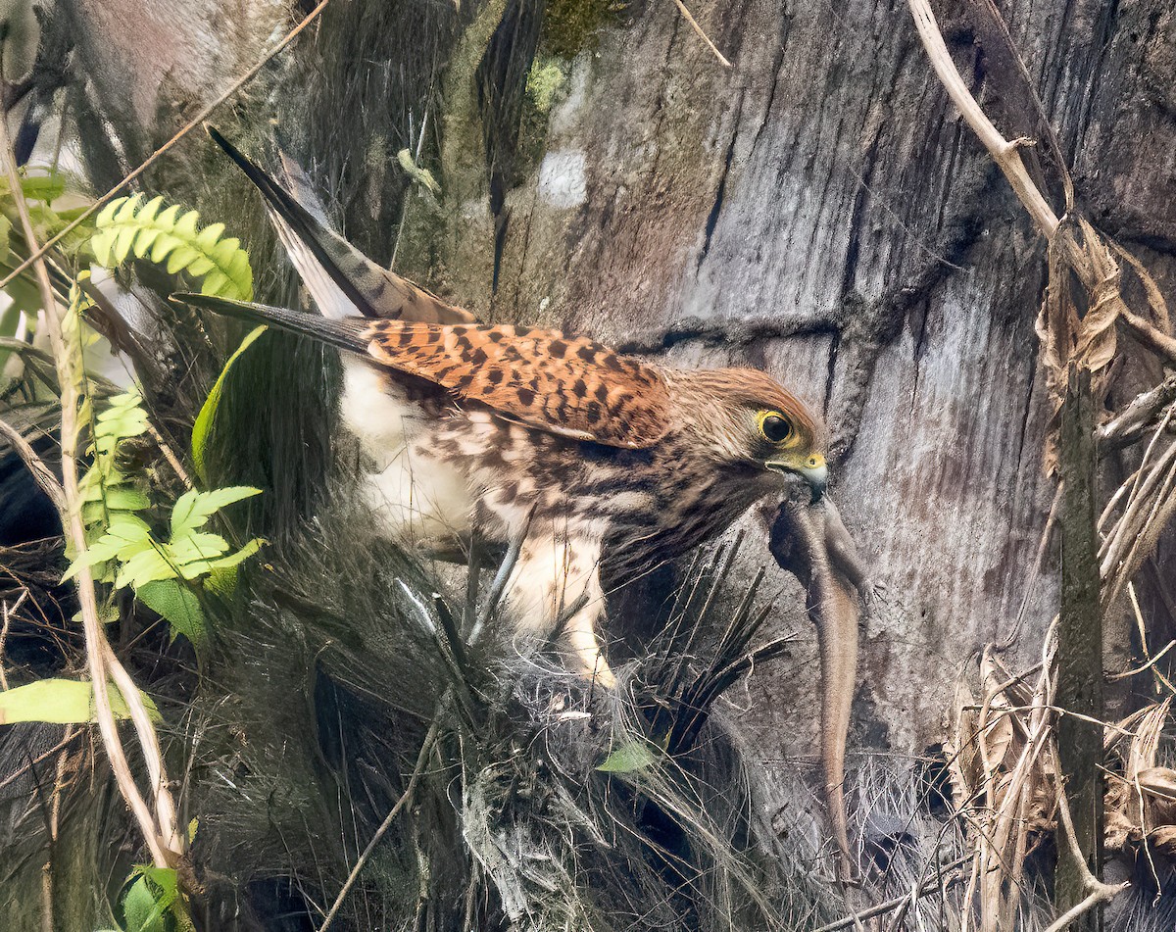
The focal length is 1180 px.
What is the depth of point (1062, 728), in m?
0.395
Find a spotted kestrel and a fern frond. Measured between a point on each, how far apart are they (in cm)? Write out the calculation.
Spotted kestrel: at (554, 450), depth: about 41.0 cm
Fern frond: at (172, 245), depth: about 40.6 cm
Gap across the image: about 14.9 cm
Depth gap = 41.0 - 40.6 = 0.4 cm
Straight-line distance = sqrt(gap across the image^2 + depth gap^2) = sqrt(14.9^2 + 0.4^2) = 14.9 cm
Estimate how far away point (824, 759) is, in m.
0.401
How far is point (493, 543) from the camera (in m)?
0.394
